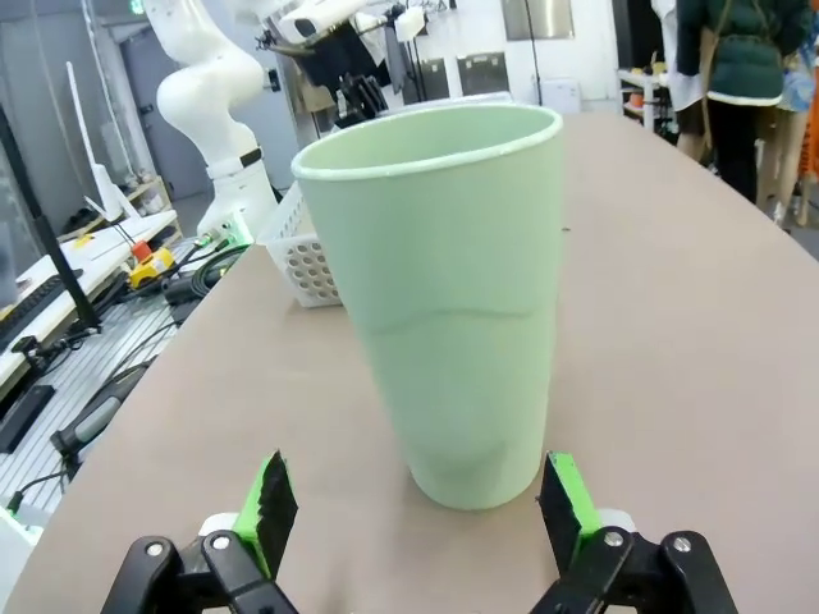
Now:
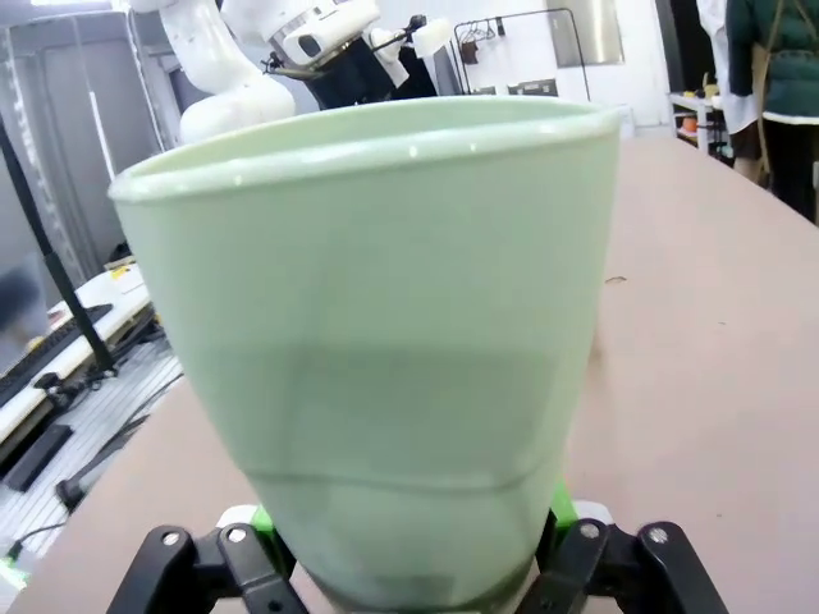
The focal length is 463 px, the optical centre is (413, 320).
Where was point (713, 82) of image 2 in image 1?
[661, 61]
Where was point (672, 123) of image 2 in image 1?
[619, 98]
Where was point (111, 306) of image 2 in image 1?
[82, 271]
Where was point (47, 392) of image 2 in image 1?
[27, 355]
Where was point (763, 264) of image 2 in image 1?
[686, 219]
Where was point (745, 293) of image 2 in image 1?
[669, 241]
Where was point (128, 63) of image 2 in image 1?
[82, 34]
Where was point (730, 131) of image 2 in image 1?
[675, 108]
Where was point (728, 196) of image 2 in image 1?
[662, 165]
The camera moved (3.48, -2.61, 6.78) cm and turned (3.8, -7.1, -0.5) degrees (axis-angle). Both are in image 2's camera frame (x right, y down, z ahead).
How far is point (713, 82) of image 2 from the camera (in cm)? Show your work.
In image 1: (661, 61)
Lens distortion: too large to triangulate
Depth by eye ≈ 232.7 cm
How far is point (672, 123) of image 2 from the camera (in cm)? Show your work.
In image 1: (619, 98)
Lens distortion: too large to triangulate
Depth by eye ≈ 314.6 cm
